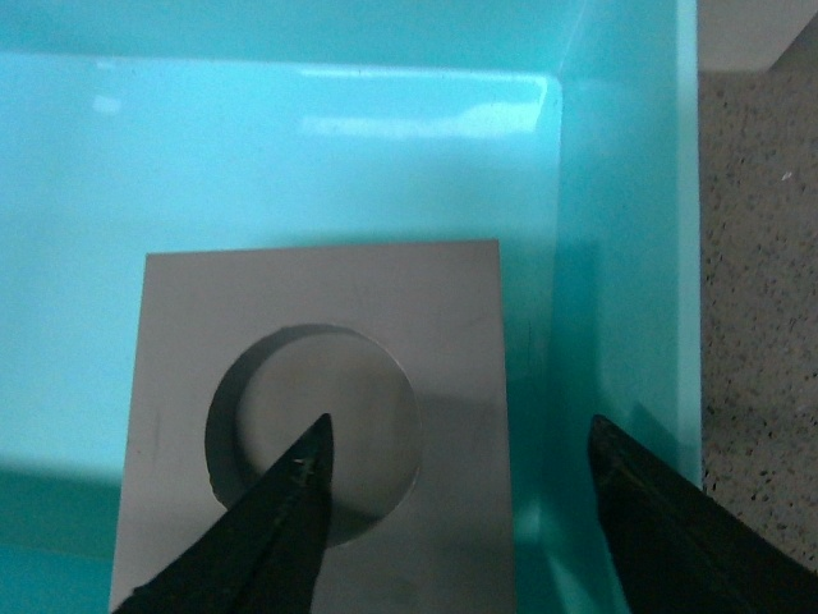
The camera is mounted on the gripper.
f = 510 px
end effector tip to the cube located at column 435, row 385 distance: 17 millimetres.
